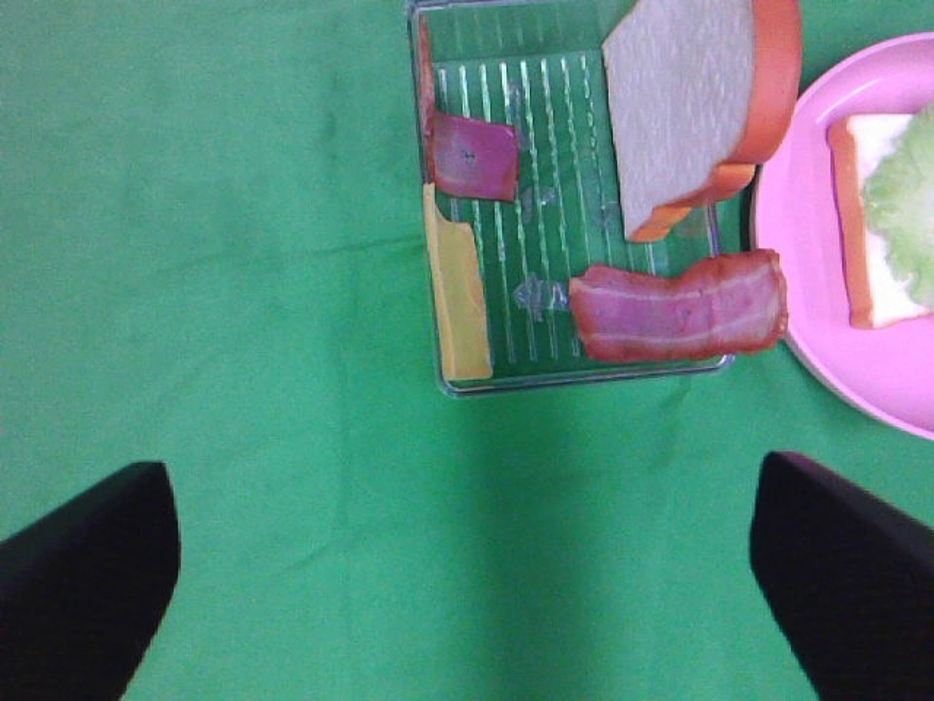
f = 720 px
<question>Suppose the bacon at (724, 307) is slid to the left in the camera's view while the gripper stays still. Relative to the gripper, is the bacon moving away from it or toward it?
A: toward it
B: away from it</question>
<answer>A</answer>
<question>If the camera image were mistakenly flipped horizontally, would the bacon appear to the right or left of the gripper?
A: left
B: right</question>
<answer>A</answer>
